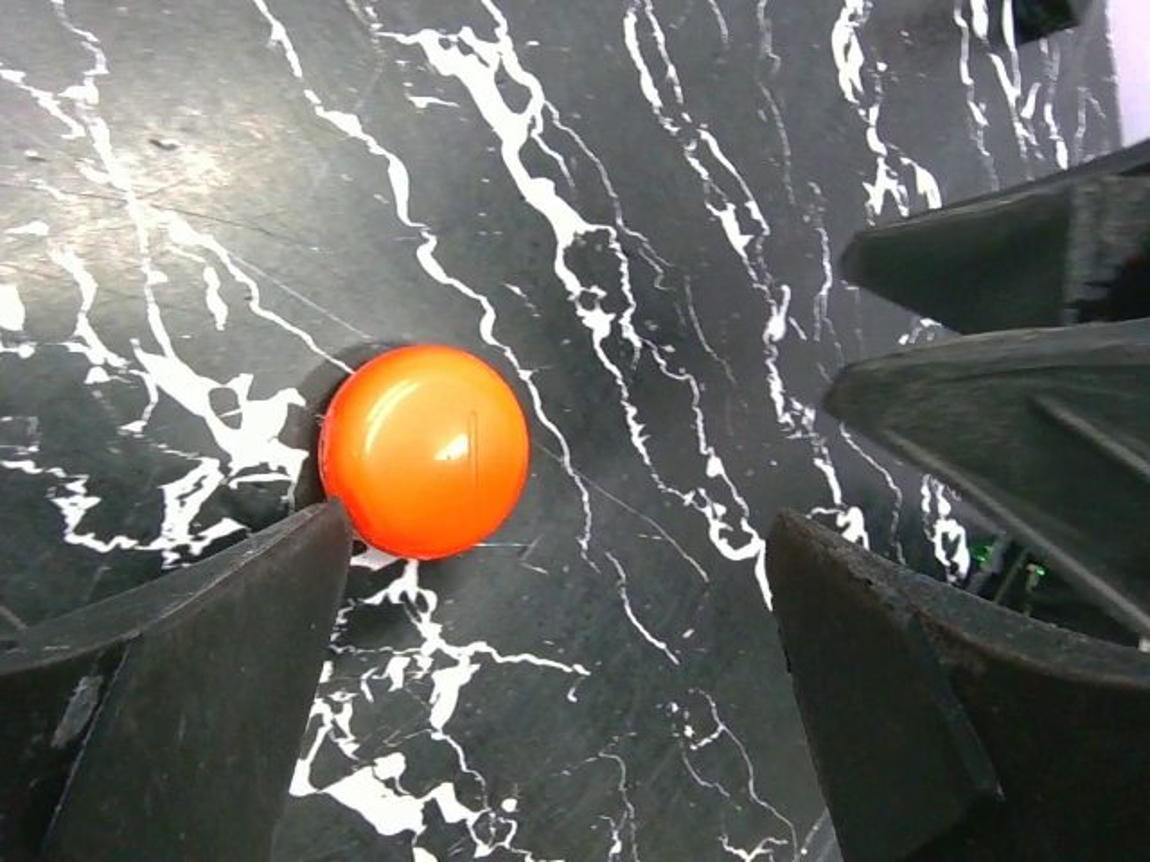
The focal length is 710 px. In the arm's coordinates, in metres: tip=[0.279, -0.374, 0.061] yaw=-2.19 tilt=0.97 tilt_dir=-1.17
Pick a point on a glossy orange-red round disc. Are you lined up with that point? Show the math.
Glossy orange-red round disc: pixel (424, 448)
Spot straight below the gripper: (500, 510)
Gap right in the picture ≈ -0.019 m
Gap up in the picture ≈ 0.016 m
Picture right, in the arm's axes = (cos(yaw), sin(yaw)) = (cos(-2.19), sin(-2.19)) = (-0.580, -0.814)
Picture up, in the arm's axes = (-sin(yaw), cos(yaw)) = (0.814, -0.580)
Move = gap right · picture right + gap up · picture up = -0.019 · (-0.580, -0.814) + 0.016 · (0.814, -0.580) = (0.024, 0.006) m
New position = tip + move = (0.279, -0.374) + (0.024, 0.006) = (0.303, -0.368) m
Distance to move = √(0.024² + 0.006²) = 0.025 m
Lined up (within 0.02 m)? 0.025 ≥ 0.02, so no
